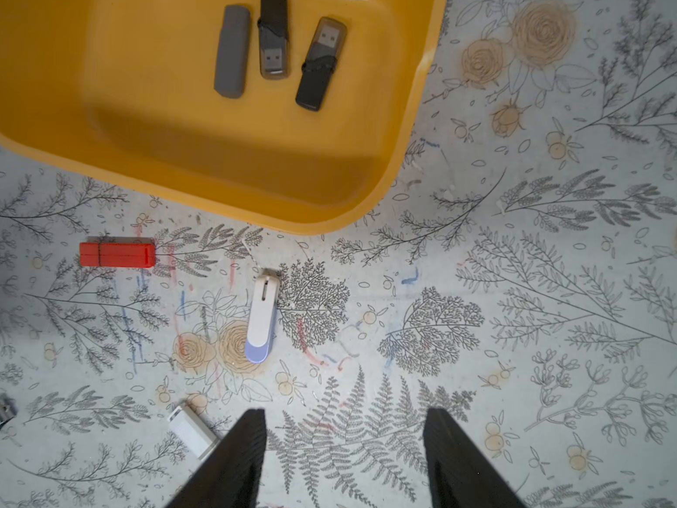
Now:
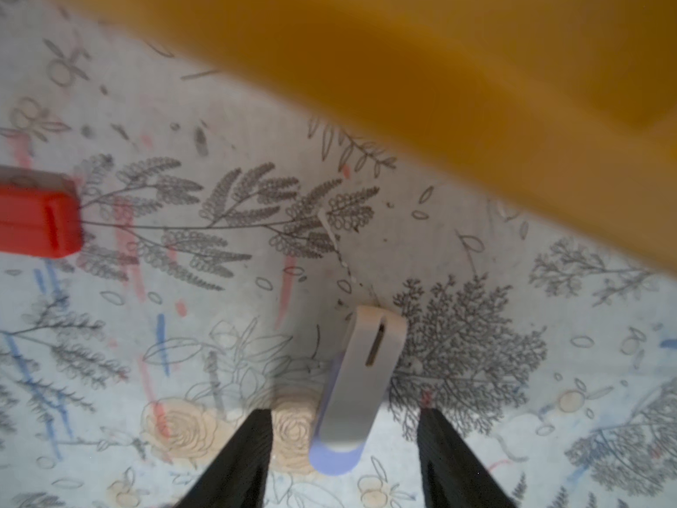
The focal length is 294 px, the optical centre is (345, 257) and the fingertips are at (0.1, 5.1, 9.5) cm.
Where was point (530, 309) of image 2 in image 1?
[335, 271]
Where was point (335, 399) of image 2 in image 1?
[251, 318]
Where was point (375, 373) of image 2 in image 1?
[266, 305]
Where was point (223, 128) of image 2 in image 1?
[206, 214]
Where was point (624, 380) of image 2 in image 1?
[391, 303]
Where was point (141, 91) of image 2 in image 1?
[179, 205]
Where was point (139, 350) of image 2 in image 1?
[173, 309]
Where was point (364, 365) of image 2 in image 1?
[261, 300]
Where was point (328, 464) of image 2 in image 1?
[252, 356]
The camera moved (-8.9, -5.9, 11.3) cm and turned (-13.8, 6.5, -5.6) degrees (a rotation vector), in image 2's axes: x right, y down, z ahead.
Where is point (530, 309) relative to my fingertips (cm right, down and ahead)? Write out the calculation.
Match in image 1: (335, 271)
Lens distortion: small
With the camera's turn undone = (335, 271) rotated by (13.8, -6.5, 5.6) degrees = (303, 197)
Parallax in x = 303 - 530 = -227 px
Pixels from centre = 303 - 345 = -42 px
Depth = (focal length * move right - pixels from centre * move ahead) / parallax = (294 * (-8.9) - (-42) * 11.3) / (-227) = (-2616.6 - (-474.6)) / (-227) = -2142 / (-227) = 9.4 cm
Right of the camera = (x - centre x) * depth / focal length = (530 - 345) * 9.4 / 294 = 5.9 cm
Down from the camera = (y - centre y) * depth / focal length = (309 - 257) * 9.4 / 294 = 1.7 cm
Offset = (right, down, depth) - fingertips = (5.9, 1.7, 9.4) - (0.1, 5.1, 9.5) = (5.8, -3.4, -0.1) cm
If I closed now, would that point be between the fingertips? no
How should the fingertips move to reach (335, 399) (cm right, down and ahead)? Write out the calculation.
Match in image 1: (251, 318)
Lens distortion: small
With the camera's turn undone = (251, 318) rotated by (13.8, -6.5, 5.6) degrees = (212, 236)
Parallax in y = 236 - 399 = -163 px
Pixels from centre = 236 - 257 = -21 px
Depth = (focal length * move down - pixels from centre * move ahead) / parallax = (294 * (-5.9) - (-21) * 11.3) / (-163) = (-1734.6 - (-237.3)) / (-163) = -1497.3 / (-163) = 9.2 cm
Right of the camera ~ -0.3 cm
Down from the camera ~ 4.1 cm
Offset = (right, down, depth) - fingertips = (-0.3, 4.1, 9.2) - (0.1, 5.1, 9.5) = (-0.4, -1.0, -0.3) cm
If I closed now, would that point be between the fingertips? yes
